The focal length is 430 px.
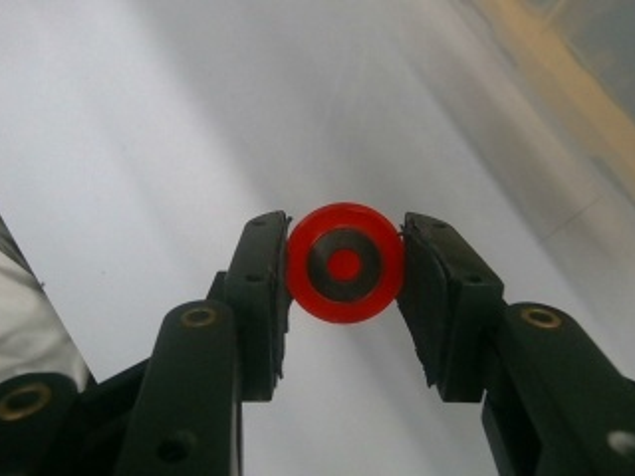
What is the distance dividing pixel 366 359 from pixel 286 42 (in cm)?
17.0

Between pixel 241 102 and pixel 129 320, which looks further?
pixel 241 102

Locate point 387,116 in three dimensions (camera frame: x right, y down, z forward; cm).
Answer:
(3.6, -6.3, 22.5)

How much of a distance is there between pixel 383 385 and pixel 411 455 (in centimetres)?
3.2

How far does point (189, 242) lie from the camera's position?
21.2 cm

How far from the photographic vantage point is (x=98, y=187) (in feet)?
0.712

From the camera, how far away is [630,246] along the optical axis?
21.2 centimetres

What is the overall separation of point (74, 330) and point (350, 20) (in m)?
0.214

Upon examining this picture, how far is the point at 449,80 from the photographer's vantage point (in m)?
0.228

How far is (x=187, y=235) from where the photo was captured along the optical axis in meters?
0.213

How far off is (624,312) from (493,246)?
6.8 cm

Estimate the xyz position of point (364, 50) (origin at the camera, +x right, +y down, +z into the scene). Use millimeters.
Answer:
(25, -101, 232)

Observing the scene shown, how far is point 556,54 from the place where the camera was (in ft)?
0.662

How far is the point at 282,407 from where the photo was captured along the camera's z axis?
0.651ft

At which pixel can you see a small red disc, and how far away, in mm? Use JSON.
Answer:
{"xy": [346, 262], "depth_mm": 90}

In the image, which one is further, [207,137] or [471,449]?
[207,137]

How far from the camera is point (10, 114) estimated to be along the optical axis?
0.224 meters
